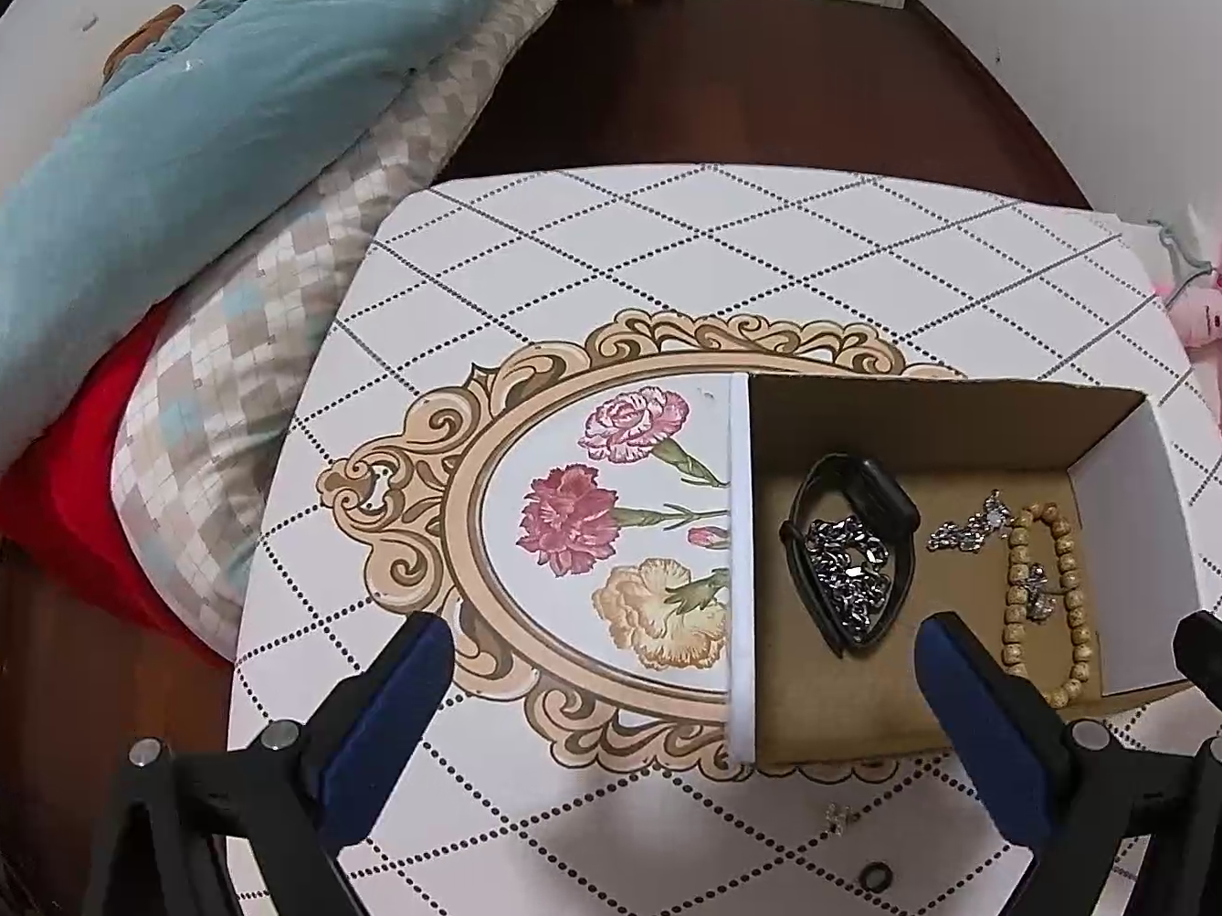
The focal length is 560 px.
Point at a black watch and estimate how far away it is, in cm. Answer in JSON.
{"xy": [850, 624], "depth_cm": 19.3}
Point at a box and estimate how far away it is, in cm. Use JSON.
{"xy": [1089, 451], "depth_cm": 21.1}
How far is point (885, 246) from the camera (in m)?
0.298
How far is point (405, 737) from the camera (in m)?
0.082
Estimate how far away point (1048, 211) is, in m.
0.320
